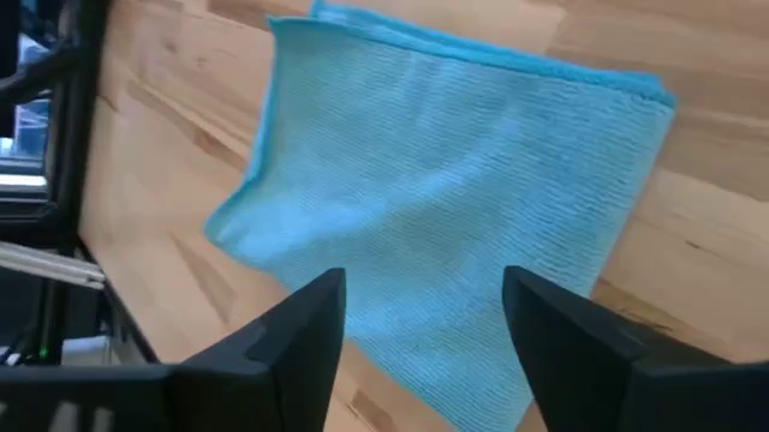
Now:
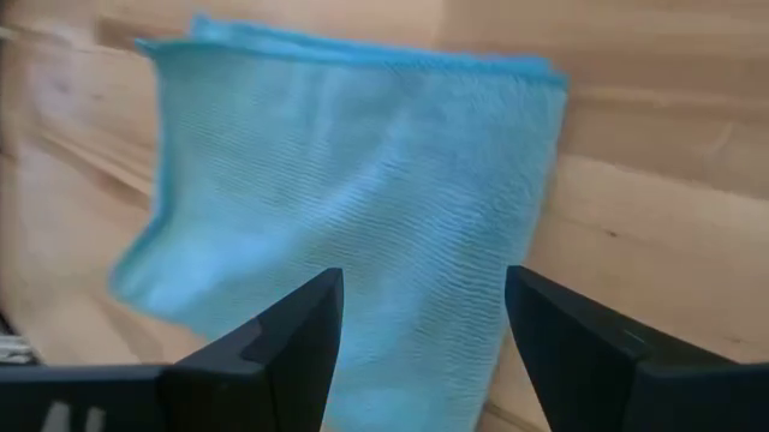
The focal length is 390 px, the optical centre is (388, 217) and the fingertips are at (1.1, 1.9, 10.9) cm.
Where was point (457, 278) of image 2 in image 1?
[541, 264]
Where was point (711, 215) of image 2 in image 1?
out of view
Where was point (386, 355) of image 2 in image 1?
[461, 324]
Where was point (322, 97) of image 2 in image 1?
[433, 87]
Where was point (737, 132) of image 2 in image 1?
out of view
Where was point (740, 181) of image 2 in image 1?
out of view
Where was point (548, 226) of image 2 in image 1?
[633, 230]
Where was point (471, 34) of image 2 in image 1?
[586, 45]
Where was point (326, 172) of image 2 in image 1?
[426, 155]
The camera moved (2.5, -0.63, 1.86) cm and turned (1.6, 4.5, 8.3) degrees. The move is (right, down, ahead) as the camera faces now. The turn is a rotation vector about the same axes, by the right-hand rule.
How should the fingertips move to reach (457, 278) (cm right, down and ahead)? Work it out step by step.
Same point in image 1: (541, 264)
Lens distortion: small
With the camera's turn undone = (541, 264) rotated by (-1.6, -4.5, -8.3) degrees = (513, 254)
Parallax in x = 513 − 457 = 56 px
Pixels from centre = 513 − 388 = 125 px
Depth = (focal length × move right − pixels from centre × move ahead) / parallax = (390 × 2.5 − 125 × 1.86) / 56 = (975 − 232.5) / 56 = 742.5 / 56 = 13.3 cm
Right of the camera = (x − centre x) × depth / focal length = (457 − 388) × 13.3 / 390 = 2.4 cm
Down from the camera = (y − centre y) × depth / focal length = (278 − 217) × 13.3 / 390 = 2.1 cm
Offset = (right, down, depth) − fingertips = (2.4, 2.1, 13.3) − (1.1, 1.9, 10.9) = (1.3, 0.2, 2.4) cm
Between the fingers? no
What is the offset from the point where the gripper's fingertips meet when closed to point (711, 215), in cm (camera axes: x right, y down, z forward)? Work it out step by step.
Same point in image 1: out of view, so can't triangulate
Estimated depth ≈ 10.6 cm
Right of the camera = (x − centre x) × depth / focal length = (711 − 388) × 10.6 / 390 = 8.8 cm
Down from the camera = (y − centre y) × depth / focal length = (215 − 217) × 10.6 / 390 = -0.1 cm
Offset = (right, down, depth) − fingertips = (8.8, -0.1, 10.6) − (1.1, 1.9, 10.9) = (7.7, -2.0, -0.3) cm
Between the fingers? no
